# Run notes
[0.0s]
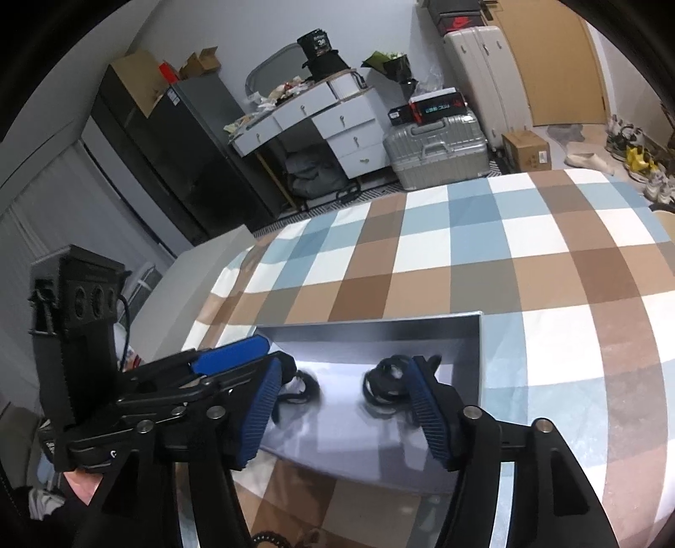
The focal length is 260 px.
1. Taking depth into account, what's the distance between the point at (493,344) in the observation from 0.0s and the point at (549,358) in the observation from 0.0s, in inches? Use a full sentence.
The distance of the point at (493,344) in the observation from 0.0s from the point at (549,358) in the observation from 0.0s is about 1.9 in.
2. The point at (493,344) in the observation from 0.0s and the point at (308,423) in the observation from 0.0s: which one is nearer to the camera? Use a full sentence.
Comparing how far the point at (493,344) in the observation from 0.0s and the point at (308,423) in the observation from 0.0s are from the camera, the nearer is the point at (493,344) in the observation from 0.0s.
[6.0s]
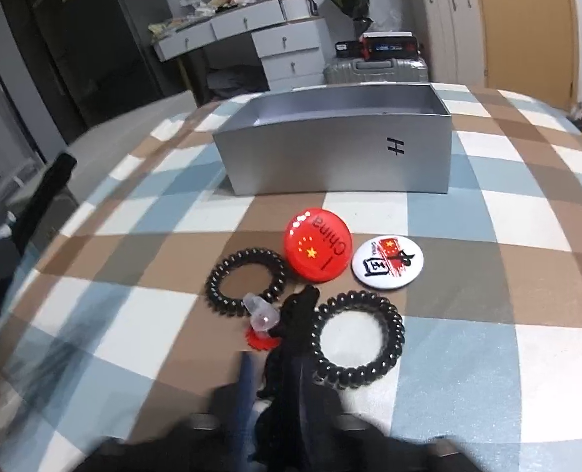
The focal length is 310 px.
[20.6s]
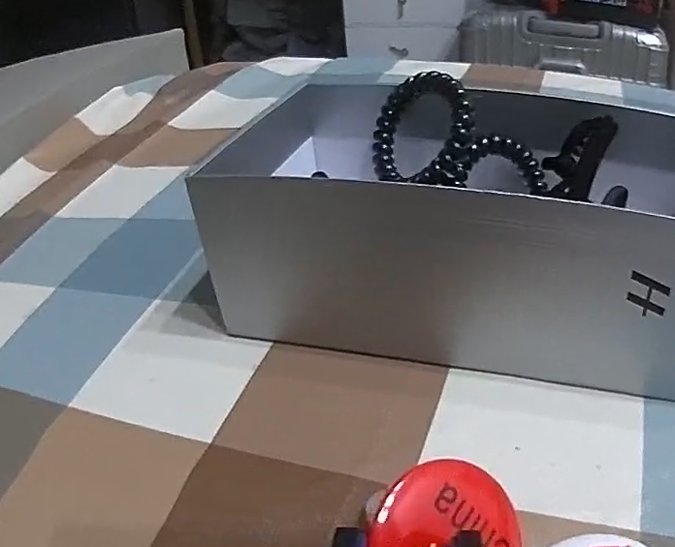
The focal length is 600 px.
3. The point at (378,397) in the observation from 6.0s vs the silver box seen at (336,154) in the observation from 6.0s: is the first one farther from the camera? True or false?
False
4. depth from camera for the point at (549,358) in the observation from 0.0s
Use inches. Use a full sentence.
From the lens, the point at (549,358) in the observation from 0.0s is about 5.5 in away.
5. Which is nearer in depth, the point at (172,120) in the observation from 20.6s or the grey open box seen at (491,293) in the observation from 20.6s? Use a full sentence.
Comparing how far the point at (172,120) in the observation from 20.6s and the grey open box seen at (491,293) in the observation from 20.6s are from the camera, the nearer is the grey open box seen at (491,293) in the observation from 20.6s.
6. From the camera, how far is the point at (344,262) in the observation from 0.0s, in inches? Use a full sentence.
The point at (344,262) in the observation from 0.0s appears at a camera distance of 13.0 in.
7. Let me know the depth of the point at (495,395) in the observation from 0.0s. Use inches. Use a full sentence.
Looking through the camera, the point at (495,395) in the observation from 0.0s is about 5.8 in away.
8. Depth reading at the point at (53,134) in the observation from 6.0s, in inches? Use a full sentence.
The point at (53,134) in the observation from 6.0s has a depth from the camera of 84.3 in.
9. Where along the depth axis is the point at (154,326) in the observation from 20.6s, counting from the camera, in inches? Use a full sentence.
Relative to the camera, the point at (154,326) in the observation from 20.6s sits at a depth of 9.0 in.
